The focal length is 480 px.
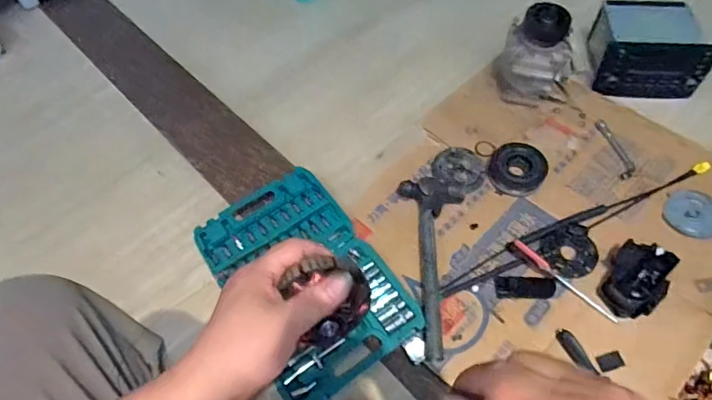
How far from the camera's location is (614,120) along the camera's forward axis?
3.368 feet

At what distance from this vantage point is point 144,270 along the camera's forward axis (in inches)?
34.25

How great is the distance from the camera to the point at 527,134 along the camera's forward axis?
0.988m

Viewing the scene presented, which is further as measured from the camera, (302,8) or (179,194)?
(302,8)

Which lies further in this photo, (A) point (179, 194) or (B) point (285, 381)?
(A) point (179, 194)

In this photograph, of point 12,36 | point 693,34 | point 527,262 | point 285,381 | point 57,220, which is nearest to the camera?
point 285,381

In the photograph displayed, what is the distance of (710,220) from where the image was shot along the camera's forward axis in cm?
85.9

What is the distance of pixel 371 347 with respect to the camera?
2.558 feet

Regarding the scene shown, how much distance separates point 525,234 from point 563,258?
0.078 m

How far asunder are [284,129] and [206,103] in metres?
0.227

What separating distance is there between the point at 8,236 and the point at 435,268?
79.3 cm

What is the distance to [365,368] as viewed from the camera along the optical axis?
758mm

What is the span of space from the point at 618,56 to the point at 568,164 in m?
0.259

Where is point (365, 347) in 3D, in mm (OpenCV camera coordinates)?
(15, 239, 778)

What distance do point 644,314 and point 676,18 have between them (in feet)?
2.240

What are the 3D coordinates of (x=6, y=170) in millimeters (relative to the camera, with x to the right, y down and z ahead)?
(-768, -64, 1056)

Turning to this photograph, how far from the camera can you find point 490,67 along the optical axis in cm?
115.2

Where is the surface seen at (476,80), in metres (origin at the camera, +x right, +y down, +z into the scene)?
(0.279, -0.276, 1.112)

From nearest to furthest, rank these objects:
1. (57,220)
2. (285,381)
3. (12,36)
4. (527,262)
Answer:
(285,381)
(527,262)
(57,220)
(12,36)

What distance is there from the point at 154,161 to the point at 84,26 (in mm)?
658

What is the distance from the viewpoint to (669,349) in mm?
746

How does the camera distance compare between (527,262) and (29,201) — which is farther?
(29,201)

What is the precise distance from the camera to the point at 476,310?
798 mm
